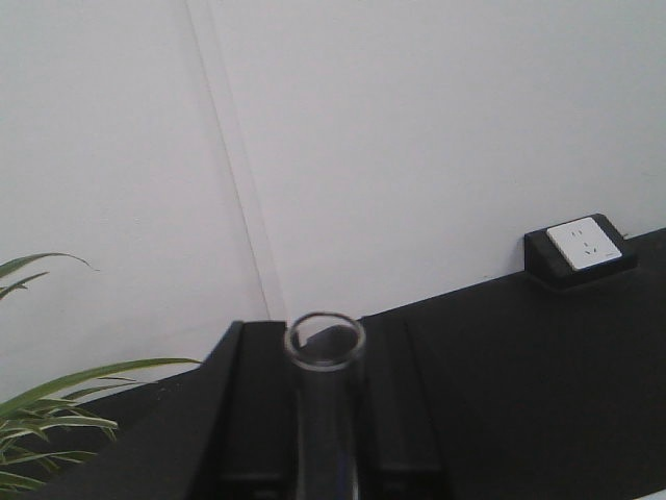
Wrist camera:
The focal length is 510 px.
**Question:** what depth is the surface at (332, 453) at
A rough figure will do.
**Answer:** It's about 0.09 meters away.

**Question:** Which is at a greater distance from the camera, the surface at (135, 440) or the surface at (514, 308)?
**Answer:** The surface at (514, 308) is more distant.

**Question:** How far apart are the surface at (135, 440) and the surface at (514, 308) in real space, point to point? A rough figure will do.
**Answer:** About 0.80 meters apart.

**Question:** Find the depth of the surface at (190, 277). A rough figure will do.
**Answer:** Looks like 0.75 meters.

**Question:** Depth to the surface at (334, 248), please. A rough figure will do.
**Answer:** 0.80 meters.

